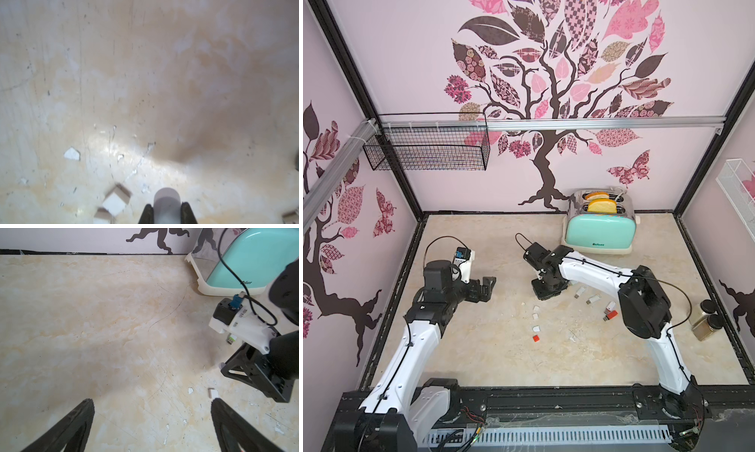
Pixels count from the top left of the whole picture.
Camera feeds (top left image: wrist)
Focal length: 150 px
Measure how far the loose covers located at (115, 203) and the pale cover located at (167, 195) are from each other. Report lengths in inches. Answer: 2.4 in
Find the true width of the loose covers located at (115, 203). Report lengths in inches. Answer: 0.7 in
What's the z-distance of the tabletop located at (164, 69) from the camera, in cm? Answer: 10.1 cm
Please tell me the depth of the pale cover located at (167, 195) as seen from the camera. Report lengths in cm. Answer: 8.8 cm
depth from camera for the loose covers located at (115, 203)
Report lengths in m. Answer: 0.126 m
